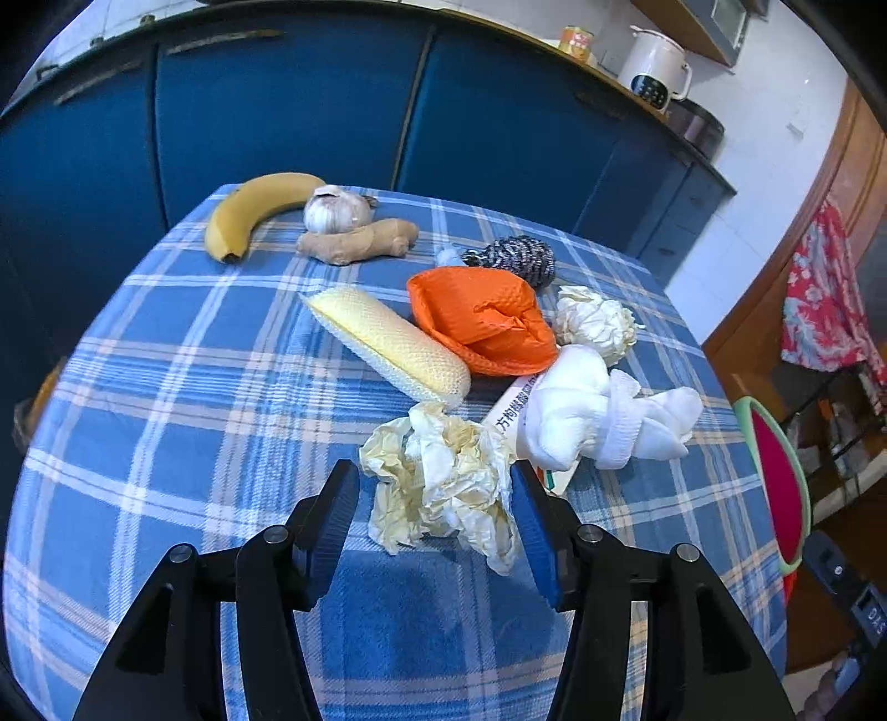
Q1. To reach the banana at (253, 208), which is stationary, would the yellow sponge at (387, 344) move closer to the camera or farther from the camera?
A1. farther

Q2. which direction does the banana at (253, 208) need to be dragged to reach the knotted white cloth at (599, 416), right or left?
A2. right

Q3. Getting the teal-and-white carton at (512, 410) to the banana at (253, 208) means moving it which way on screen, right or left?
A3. left

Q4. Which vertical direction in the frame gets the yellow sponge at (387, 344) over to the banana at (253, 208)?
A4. up

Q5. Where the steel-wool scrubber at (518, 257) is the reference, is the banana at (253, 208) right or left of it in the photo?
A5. left

